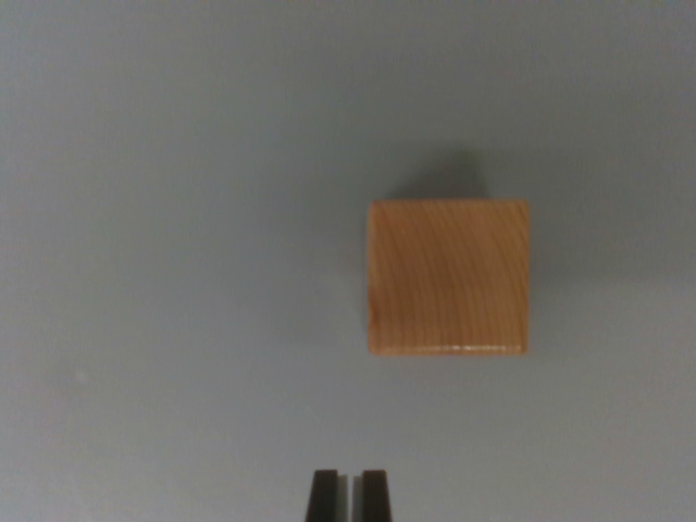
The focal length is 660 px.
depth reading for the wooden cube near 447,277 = 18 cm
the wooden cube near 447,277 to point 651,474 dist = 11 cm
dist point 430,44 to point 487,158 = 4 cm
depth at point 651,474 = 23 cm
